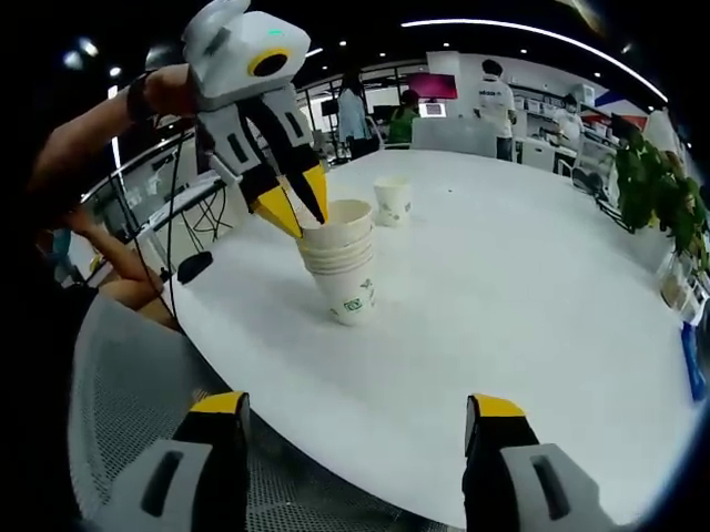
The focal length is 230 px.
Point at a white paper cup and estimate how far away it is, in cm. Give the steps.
Pixel: (393, 191)
Edges: (378, 202), (411, 202)
Size in pixels = 411 - 378 = 33 px
True size ≈ 5.7 cm
Distance from the camera = focal length * true size / size in pixels = 230 * 5.7 / 33 = 39.7 cm
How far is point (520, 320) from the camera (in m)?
0.224
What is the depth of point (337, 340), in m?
0.255
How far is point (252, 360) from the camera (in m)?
0.249
